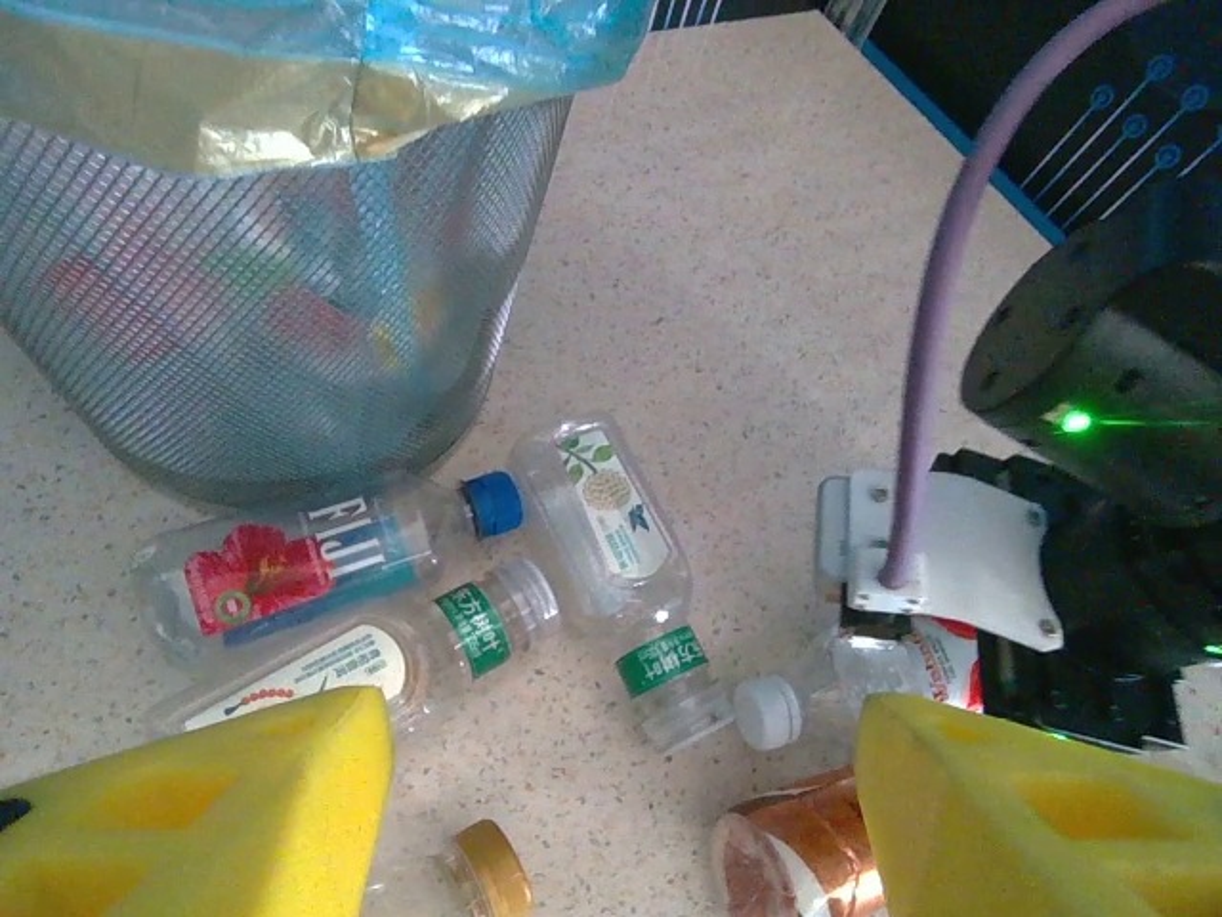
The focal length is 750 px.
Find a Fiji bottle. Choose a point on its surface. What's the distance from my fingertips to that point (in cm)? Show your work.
Where the fingertips would meet: at (621, 730), depth ≈ 9.3 cm
Fiji bottle: at (222, 583), depth ≈ 29.4 cm
Ahead = object depth − fingertip depth = 29.4 − 9.3 = 20.1 cm
Right of the fingertips ≈ -15.6 cm
Down from the fingertips ≈ 1.6 cm
Straight-line distance = √(ahead² + right² + down²) = √(20.1² + (-15.6)² + 1.6²) = 25.5 cm
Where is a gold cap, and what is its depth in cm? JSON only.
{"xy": [493, 860], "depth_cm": 28.1}
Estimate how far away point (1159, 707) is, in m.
0.24
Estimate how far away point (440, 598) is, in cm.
32.6
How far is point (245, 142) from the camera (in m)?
0.15
